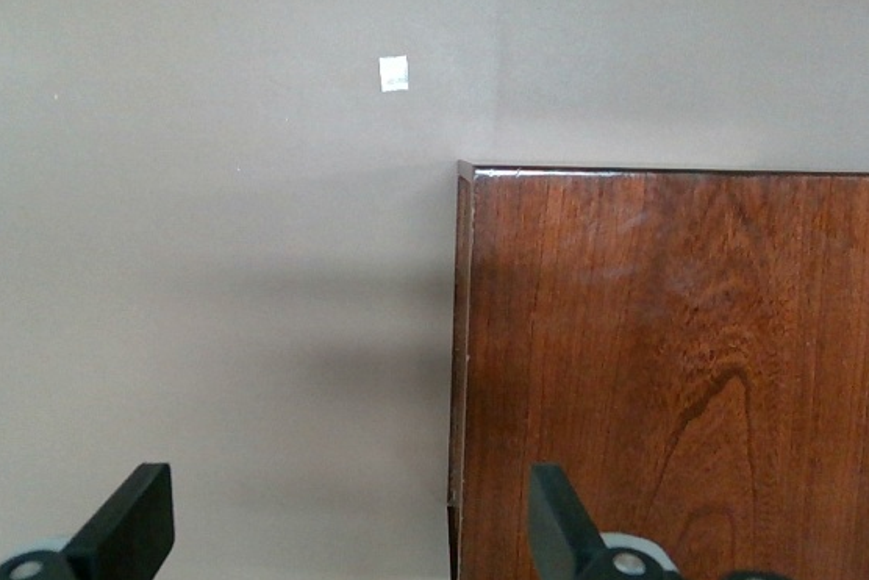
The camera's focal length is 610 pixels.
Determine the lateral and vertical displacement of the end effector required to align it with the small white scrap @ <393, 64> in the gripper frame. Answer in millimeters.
Right by 13 millimeters and up by 195 millimeters.
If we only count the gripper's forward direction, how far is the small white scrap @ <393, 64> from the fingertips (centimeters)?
39.7 centimeters.
